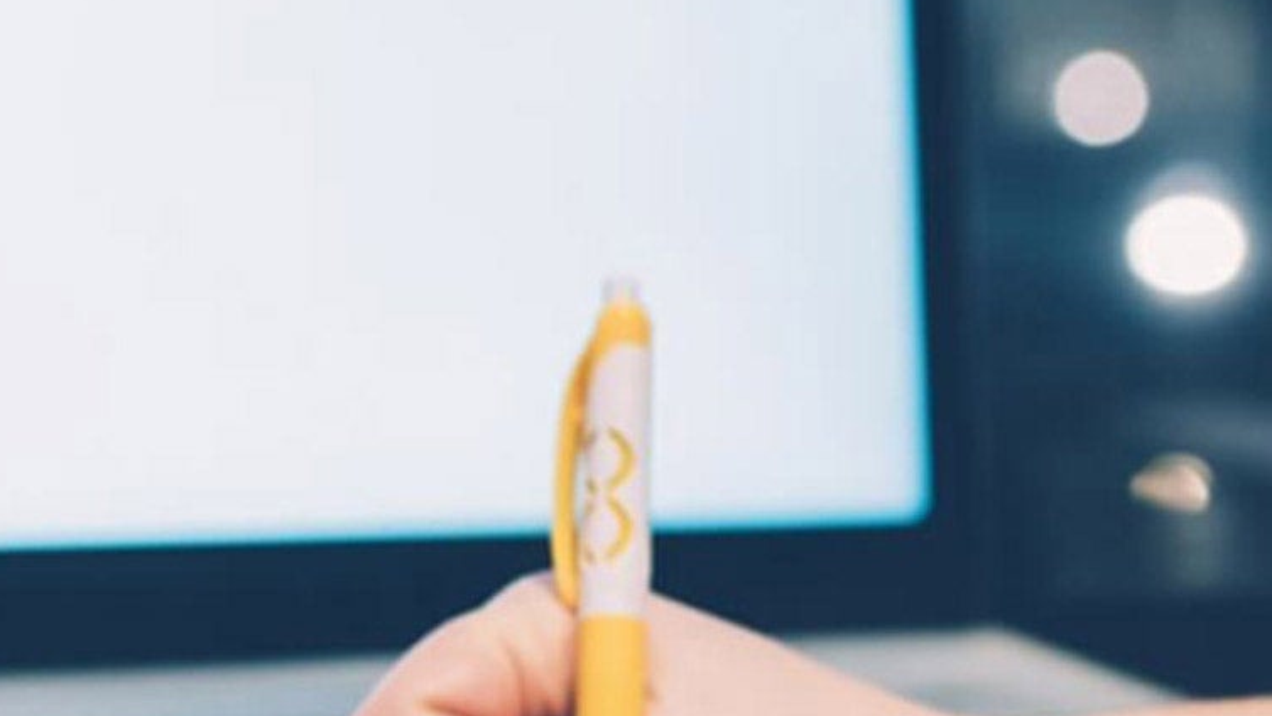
Prompt: Which one is farther, camera-wise: the pen clip at x=570, y=478 or the spot at pixel x=482, y=522?
Response: spot at pixel x=482, y=522

Prompt: Check: the white pen barrel at x=617, y=485 nearer than 0.3 m to camera? Yes or no?
Response: no

Prompt: From where this photo was taken, how far away is the yellow pen at x=603, y=623, in m? Digits only.
Response: 0.648

